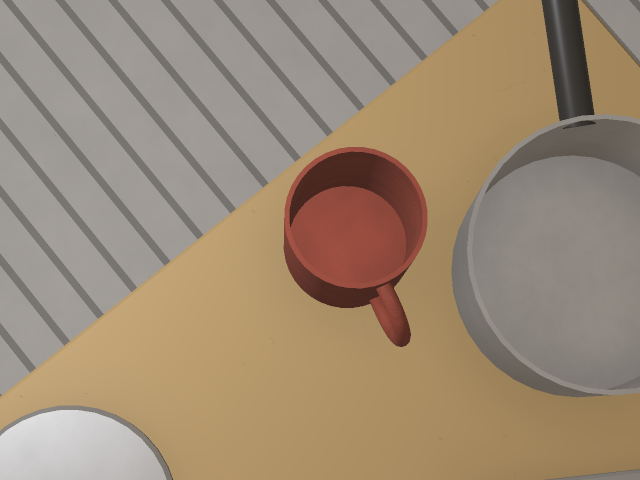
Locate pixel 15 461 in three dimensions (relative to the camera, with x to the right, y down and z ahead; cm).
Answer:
(-19.3, 14.1, 86.1)

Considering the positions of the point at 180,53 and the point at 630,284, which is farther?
the point at 180,53

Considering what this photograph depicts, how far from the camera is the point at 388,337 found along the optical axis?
85.7cm

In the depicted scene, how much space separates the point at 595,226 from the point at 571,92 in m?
0.12

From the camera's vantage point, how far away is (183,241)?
152.6cm

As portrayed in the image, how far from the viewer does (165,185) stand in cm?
153.6

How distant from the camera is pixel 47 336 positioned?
1.50 metres

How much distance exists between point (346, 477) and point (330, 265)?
0.14 m

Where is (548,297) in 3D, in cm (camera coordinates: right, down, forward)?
(15.1, 3.8, 89.8)

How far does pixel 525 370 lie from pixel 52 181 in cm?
84.3

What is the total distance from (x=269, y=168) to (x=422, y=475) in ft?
2.34

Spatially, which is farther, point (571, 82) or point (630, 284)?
point (630, 284)

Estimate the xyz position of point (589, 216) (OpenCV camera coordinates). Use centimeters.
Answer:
(18.0, -1.6, 90.7)

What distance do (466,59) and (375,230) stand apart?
135 millimetres

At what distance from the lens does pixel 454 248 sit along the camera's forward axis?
895 millimetres

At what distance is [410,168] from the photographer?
2.994ft

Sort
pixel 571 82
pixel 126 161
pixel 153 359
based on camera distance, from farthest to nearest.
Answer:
pixel 126 161 > pixel 153 359 > pixel 571 82

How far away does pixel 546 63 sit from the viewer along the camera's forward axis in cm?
92.7

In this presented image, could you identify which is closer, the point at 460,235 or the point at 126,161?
the point at 460,235

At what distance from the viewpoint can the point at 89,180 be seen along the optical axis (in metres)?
1.53

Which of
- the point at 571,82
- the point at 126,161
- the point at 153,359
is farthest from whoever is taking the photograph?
the point at 126,161

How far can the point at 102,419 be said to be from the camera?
0.87 m
